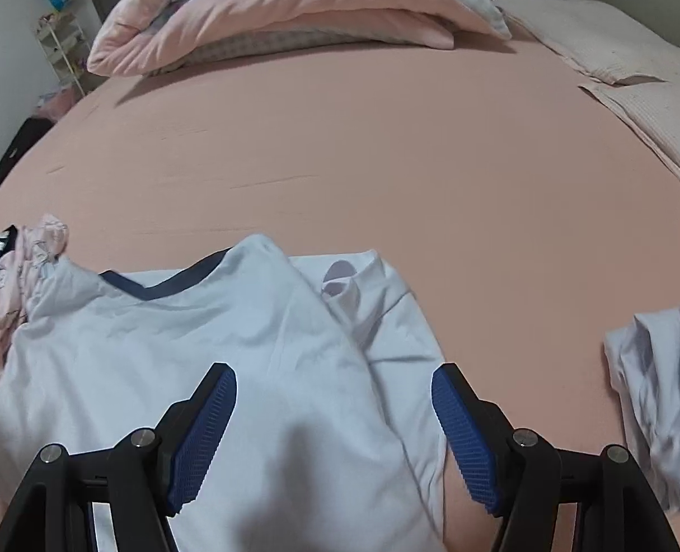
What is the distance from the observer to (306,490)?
12.4cm

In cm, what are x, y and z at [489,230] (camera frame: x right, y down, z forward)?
(11.2, -3.4, 23.8)

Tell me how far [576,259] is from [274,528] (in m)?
0.250

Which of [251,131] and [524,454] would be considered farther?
[251,131]

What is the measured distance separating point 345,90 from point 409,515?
467mm

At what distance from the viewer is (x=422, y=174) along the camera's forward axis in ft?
0.943

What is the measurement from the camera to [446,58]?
0.456 meters

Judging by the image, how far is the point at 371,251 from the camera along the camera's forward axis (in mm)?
225

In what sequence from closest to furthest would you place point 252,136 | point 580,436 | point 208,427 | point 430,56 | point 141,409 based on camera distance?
point 208,427 < point 580,436 < point 141,409 < point 252,136 < point 430,56

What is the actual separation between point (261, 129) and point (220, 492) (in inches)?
15.29

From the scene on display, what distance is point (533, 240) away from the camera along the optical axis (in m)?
0.225

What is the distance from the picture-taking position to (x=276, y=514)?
0.381ft

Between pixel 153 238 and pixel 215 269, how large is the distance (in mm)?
131

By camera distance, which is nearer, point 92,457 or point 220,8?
point 92,457

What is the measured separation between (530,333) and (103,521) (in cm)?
28.1

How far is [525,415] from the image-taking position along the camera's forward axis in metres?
0.156

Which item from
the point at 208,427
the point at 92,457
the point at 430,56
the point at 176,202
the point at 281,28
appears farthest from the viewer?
the point at 281,28

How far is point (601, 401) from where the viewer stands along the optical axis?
147mm

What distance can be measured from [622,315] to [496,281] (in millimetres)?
99

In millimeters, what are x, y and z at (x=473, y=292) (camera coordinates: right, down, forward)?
(86, 10, 210)

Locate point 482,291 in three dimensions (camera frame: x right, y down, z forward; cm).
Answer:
(9.2, 1.0, 20.8)

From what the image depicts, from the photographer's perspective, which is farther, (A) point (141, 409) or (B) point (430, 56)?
(B) point (430, 56)

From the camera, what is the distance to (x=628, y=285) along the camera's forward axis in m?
0.185
